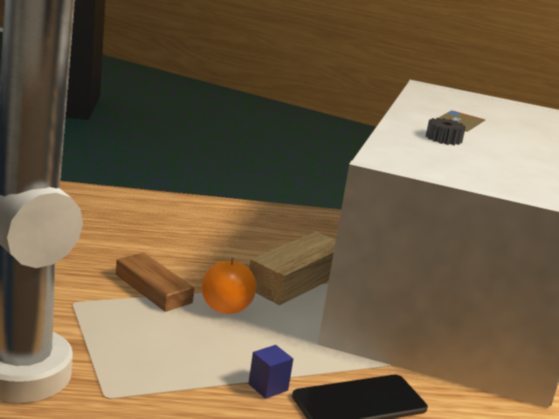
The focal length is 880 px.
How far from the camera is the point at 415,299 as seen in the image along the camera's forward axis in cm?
105.8

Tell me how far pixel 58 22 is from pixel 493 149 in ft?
1.977

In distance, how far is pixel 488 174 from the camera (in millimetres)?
1058

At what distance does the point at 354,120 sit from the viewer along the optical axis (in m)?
4.627

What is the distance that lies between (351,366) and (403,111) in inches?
15.42

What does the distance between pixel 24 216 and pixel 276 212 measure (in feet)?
2.274

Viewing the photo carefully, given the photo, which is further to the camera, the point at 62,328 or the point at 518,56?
the point at 518,56

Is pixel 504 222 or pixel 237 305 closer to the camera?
pixel 504 222

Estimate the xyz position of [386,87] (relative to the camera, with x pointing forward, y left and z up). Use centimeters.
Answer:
(449.5, -54.9, 62.5)

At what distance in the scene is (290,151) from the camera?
4.041m

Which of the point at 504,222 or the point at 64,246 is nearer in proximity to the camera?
the point at 64,246

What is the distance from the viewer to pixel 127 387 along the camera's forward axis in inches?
38.65

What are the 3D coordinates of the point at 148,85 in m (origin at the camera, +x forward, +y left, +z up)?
(4.722, 0.704, 0.671)

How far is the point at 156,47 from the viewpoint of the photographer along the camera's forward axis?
5.007 metres

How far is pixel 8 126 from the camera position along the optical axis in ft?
2.742

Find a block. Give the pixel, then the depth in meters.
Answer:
[155,281], 1.159 meters

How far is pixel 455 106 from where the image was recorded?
1325 millimetres

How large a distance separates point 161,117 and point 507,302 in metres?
3.371

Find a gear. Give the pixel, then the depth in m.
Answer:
(445, 131), 1.139 m
